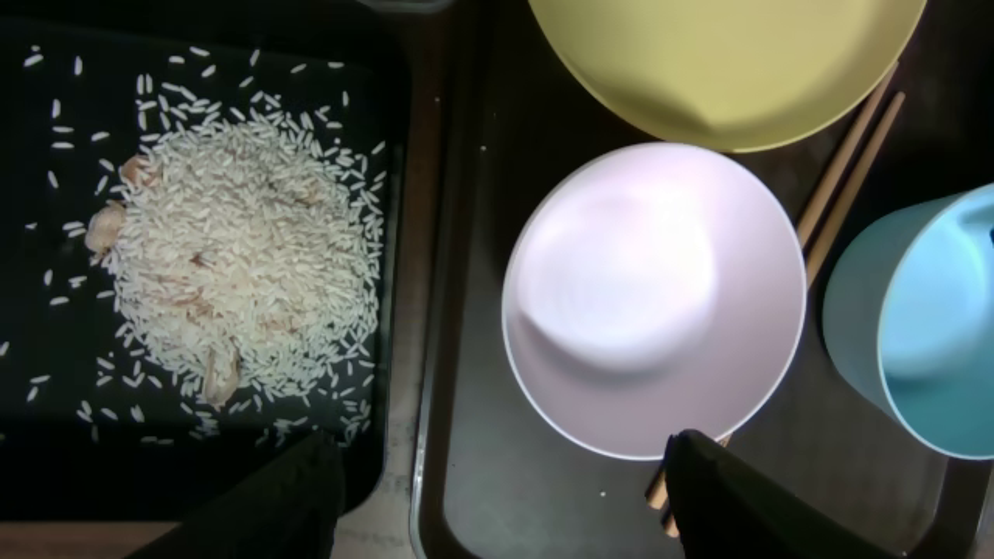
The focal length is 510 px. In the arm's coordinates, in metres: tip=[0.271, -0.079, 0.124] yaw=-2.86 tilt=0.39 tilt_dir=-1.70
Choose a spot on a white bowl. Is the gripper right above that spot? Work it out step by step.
White bowl: at (657, 288)
Where the gripper would land: (452, 325)
Error right in the picture ≈ 0.094 m
Error up in the picture ≈ 0.016 m
Picture right, in the arm's axes = (cos(yaw), sin(yaw)) = (cos(-2.86), sin(-2.86)) = (-0.961, -0.278)
Picture up, in the arm's axes = (-sin(yaw), cos(yaw)) = (0.278, -0.961)
Move = error right · picture right + error up · picture up = 0.094 · (-0.961, -0.278) + 0.016 · (0.278, -0.961) = (-0.086, -0.042) m
New position = tip + move = (0.271, -0.079) + (-0.086, -0.042) = (0.185, -0.121) m
Distance to move = √((-0.086)² + (-0.042)²) = 0.096 m
Lined up (within 0.02 m)? 0.096 ≥ 0.02, so no
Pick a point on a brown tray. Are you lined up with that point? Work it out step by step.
Brown tray: at (513, 483)
Where the gripper would land: (452, 325)
Error right in the picture ≈ 0.028 m
Error up in the picture ≈ -0.077 m
Picture right, in the arm's axes = (cos(yaw), sin(yaw)) = (cos(-2.86), sin(-2.86)) = (-0.961, -0.278)
Picture up, in the arm's axes = (-sin(yaw), cos(yaw)) = (0.278, -0.961)
Move = error right · picture right + error up · picture up = 0.028 · (-0.961, -0.278) + (-0.077) · (0.278, -0.961) = (-0.048, 0.066) m
New position = tip + move = (0.271, -0.079) + (-0.048, 0.066) = (0.223, -0.013) m
Distance to move = √((-0.048)² + 0.066²) = 0.082 m
Lined up (within 0.02 m)? 0.082 ≥ 0.02, so no
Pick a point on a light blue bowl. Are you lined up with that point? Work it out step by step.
Light blue bowl: at (909, 294)
Where the gripper would land: (452, 325)
Error right in the picture ≈ 0.232 m
Error up in the picture ≈ 0.011 m
Picture right, in the arm's axes = (cos(yaw), sin(yaw)) = (cos(-2.86), sin(-2.86)) = (-0.961, -0.278)
Picture up, in the arm's axes = (-sin(yaw), cos(yaw)) = (0.278, -0.961)
Move = error right · picture right + error up · picture up = 0.232 · (-0.961, -0.278) + 0.011 · (0.278, -0.961) = (-0.220, -0.075) m
New position = tip + move = (0.271, -0.079) + (-0.220, -0.075) = (0.051, -0.154) m
Distance to move = √((-0.220)² + (-0.075)²) = 0.232 m
Lined up (within 0.02 m)? 0.232 ≥ 0.02, so no
